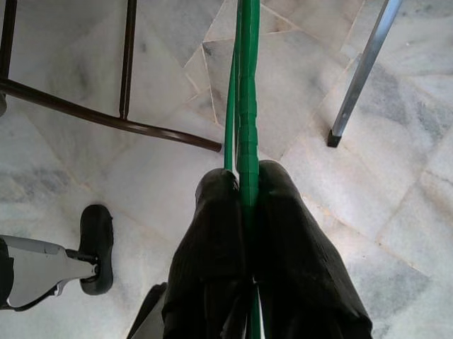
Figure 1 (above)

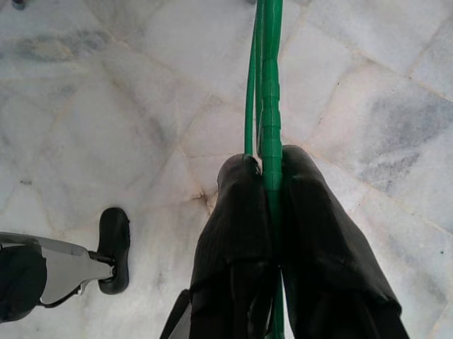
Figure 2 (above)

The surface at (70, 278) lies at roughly 44 cm from the camera.
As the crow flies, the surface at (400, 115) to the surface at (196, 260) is 70 cm.
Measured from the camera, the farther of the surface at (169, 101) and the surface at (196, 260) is the surface at (169, 101).
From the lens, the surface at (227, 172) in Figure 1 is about 8 cm away.
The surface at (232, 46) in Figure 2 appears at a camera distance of 67 cm.
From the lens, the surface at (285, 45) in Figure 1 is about 66 cm away.
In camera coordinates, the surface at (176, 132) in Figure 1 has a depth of 56 cm.
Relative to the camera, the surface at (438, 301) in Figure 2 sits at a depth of 60 cm.
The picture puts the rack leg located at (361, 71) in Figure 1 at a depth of 50 cm.
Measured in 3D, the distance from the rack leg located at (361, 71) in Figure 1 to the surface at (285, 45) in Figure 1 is 22 cm.
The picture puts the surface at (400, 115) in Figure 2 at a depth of 63 cm.
